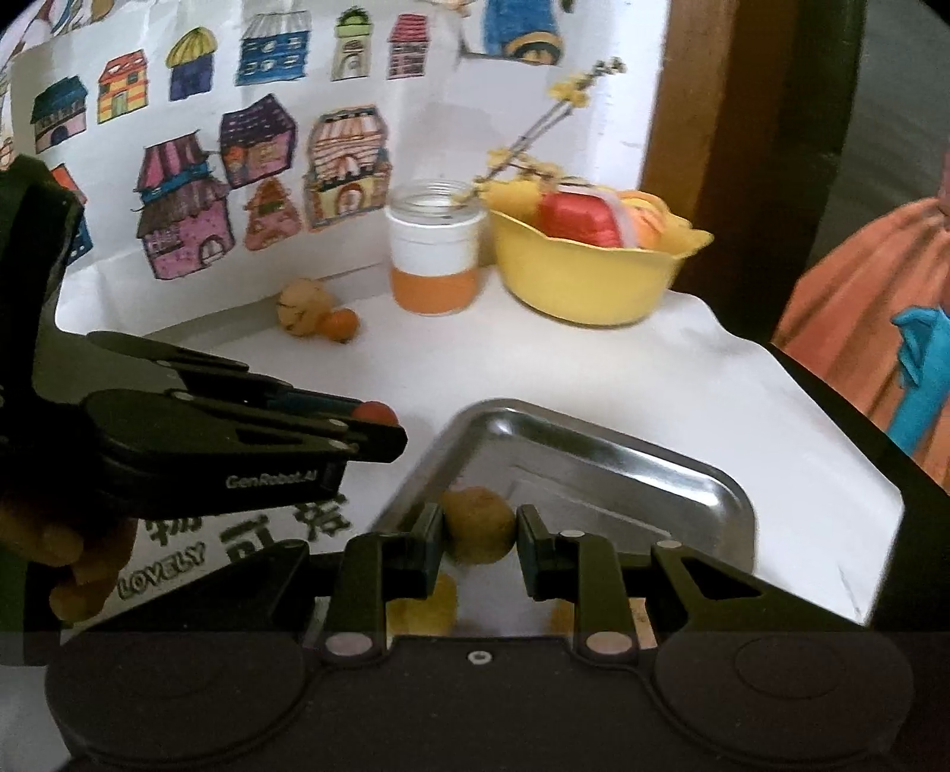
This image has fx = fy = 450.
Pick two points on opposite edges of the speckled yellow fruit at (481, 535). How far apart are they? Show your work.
Real size ≈ 2.5 cm
Edges: (475, 487), (485, 563)
Size in the image = √((485 - 475)² + (563 - 487)²) = 77 px
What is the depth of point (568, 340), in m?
0.39
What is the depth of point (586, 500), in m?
0.26
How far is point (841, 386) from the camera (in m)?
0.52
